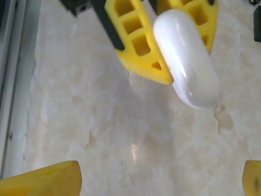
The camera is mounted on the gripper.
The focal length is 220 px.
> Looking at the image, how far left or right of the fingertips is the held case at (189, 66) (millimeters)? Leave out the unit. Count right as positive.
+14
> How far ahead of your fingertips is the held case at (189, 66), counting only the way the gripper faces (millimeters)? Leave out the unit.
37
